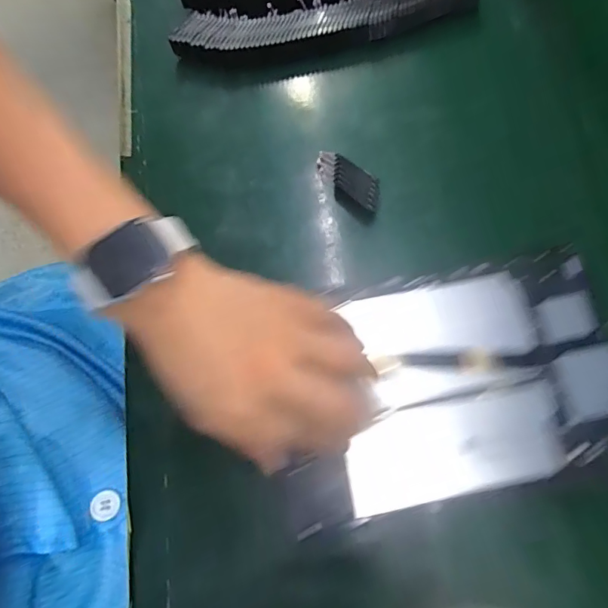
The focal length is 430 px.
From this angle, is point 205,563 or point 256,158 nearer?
point 205,563

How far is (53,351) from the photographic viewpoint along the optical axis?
37.4cm

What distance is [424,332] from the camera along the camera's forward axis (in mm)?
301

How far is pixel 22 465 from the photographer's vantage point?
299mm

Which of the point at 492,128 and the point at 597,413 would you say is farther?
the point at 492,128

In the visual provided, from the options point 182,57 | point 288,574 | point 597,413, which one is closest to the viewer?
point 597,413

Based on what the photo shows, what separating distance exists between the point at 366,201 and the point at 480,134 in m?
0.12

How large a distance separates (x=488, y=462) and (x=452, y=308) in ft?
0.33

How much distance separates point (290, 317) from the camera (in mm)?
252

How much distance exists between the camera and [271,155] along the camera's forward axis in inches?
14.17

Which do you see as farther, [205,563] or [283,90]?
[283,90]

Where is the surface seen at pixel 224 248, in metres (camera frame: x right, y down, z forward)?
(-0.062, -0.046, 0.345)

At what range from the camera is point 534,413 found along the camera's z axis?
0.29 metres

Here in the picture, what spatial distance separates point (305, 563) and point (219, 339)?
0.18 metres

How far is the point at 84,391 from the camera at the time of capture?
361 mm

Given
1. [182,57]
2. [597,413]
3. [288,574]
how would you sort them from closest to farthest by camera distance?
[597,413]
[288,574]
[182,57]

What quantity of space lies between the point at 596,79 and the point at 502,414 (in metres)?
0.48

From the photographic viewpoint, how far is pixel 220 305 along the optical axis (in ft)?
0.84

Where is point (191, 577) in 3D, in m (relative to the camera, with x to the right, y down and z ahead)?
(-0.074, 0.181, 0.317)

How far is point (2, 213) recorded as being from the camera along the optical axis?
1169 millimetres

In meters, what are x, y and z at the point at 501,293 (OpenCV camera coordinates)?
(0.141, -0.009, 0.299)

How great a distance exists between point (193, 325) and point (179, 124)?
0.20 meters

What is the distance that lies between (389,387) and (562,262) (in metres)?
0.15
